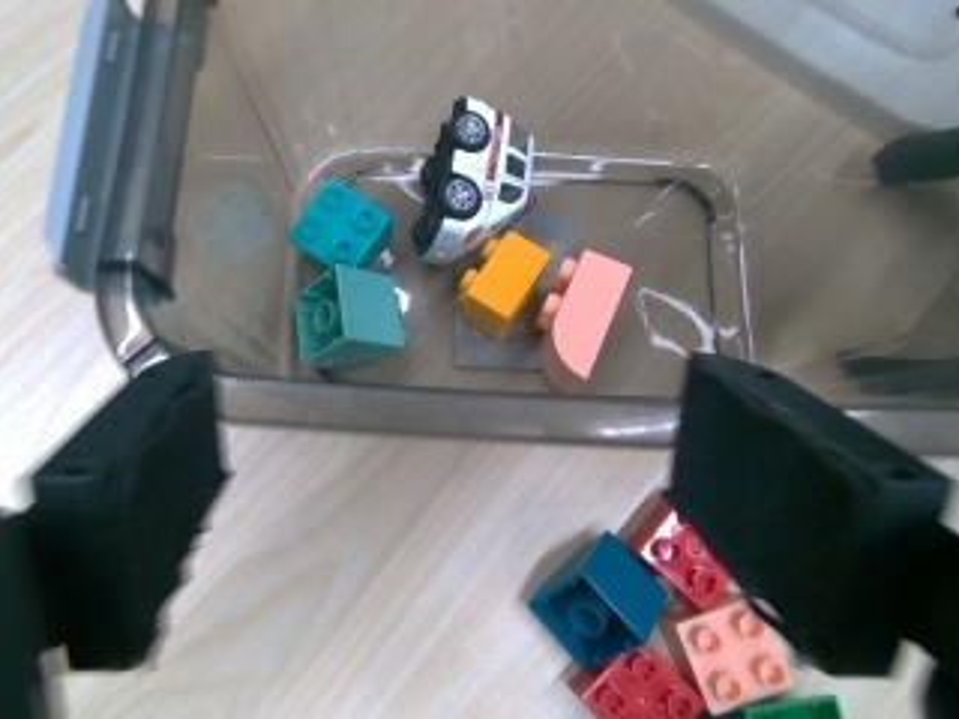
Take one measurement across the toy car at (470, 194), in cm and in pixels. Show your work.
Real size ≈ 6.5 cm
Edge pixels: (437, 265), (507, 115)
Apparent size = sqrt((507 - 437)^2 + (265 - 115)^2) = 166 px
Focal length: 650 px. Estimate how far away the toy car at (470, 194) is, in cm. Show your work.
Distance from the camera = focal length * real size / apparent size = 650 * 6.5 / 166 = 25.5 cm
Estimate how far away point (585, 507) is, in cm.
26.1
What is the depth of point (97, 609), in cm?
7.0
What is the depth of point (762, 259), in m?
0.28
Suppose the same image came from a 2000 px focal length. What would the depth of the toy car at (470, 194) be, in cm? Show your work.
Distance from the camera = focal length * real size / apparent size = 2000 * 6.5 / 166 = 78.3 cm
